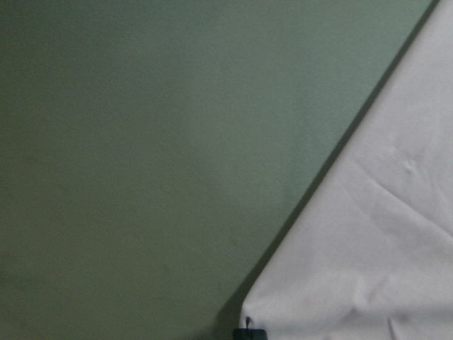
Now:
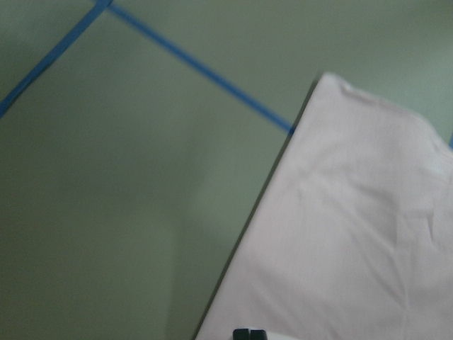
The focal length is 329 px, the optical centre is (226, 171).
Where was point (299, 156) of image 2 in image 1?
out of view
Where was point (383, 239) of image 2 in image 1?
out of view
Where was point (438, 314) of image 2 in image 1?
out of view
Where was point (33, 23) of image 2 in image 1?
out of view
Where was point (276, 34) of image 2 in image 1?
out of view
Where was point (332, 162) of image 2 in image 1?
out of view
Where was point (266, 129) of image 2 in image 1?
out of view
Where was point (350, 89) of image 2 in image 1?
out of view
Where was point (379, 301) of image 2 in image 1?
out of view
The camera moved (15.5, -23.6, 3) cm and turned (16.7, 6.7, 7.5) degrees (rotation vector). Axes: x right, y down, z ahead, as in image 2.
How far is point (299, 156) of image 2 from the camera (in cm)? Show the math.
Match in image 1: out of view, so can't triangulate
Depth ~ 31.3 cm
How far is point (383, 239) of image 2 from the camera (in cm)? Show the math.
Match in image 1: out of view, so can't triangulate
Depth ~ 29.8 cm
